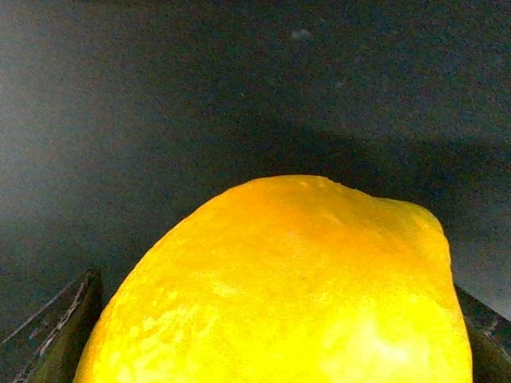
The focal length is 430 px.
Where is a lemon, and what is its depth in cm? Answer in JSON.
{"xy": [273, 325], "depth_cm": 6.0}
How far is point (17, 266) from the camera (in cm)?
12.8
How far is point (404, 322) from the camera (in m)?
0.060
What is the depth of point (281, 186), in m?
0.078
